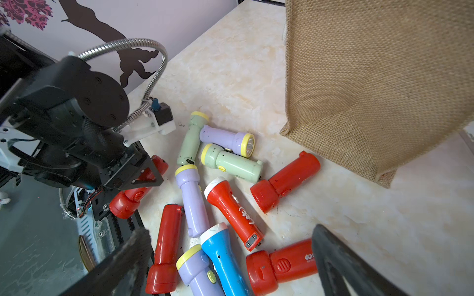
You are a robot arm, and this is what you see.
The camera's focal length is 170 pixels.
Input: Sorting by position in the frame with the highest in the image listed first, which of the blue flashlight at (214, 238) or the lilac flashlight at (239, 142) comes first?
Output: the lilac flashlight
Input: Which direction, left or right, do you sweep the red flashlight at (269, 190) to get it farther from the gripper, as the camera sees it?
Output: right
